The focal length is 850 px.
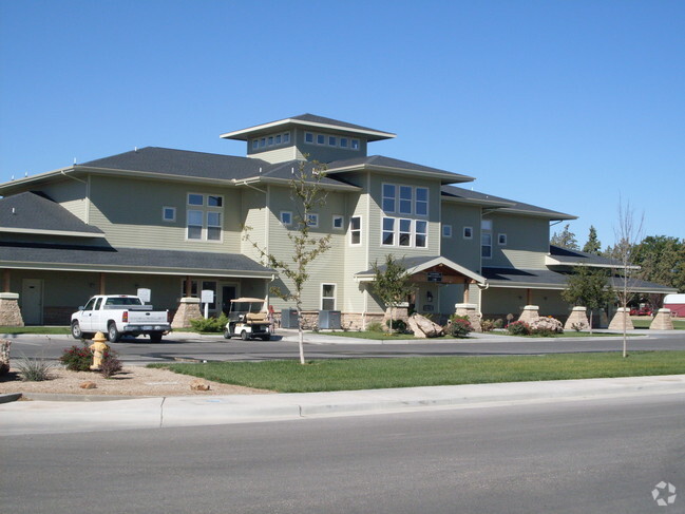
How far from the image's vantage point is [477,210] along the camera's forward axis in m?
53.2

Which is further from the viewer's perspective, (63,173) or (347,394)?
(63,173)

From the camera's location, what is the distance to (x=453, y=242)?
171 feet

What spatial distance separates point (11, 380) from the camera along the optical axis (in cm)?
1620

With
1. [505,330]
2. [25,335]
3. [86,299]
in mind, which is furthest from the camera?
[505,330]

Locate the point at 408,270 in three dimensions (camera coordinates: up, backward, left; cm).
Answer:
(-71, -4378, -342)

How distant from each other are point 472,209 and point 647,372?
104 feet

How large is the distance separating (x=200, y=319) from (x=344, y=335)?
22.3 feet

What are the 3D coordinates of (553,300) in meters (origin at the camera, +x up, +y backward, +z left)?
(-2.87, -56.34, -13.99)

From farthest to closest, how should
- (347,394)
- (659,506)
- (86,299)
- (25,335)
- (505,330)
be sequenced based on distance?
(505,330)
(86,299)
(25,335)
(347,394)
(659,506)

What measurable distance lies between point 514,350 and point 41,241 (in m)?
22.5

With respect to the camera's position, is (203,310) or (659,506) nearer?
(659,506)

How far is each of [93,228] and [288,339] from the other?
1134cm

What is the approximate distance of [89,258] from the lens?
38.9 metres

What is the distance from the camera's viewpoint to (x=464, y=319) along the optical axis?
43531 mm

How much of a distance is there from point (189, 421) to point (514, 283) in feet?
131

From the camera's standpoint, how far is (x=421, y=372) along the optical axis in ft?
66.3

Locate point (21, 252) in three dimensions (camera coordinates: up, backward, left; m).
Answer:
(0.19, -37.56, 14.17)

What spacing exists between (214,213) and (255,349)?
17597 mm

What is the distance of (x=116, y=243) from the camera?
42.0 metres

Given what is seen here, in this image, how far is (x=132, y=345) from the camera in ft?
96.1

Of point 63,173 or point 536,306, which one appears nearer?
point 63,173

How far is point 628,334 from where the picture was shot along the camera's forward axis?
47438 mm
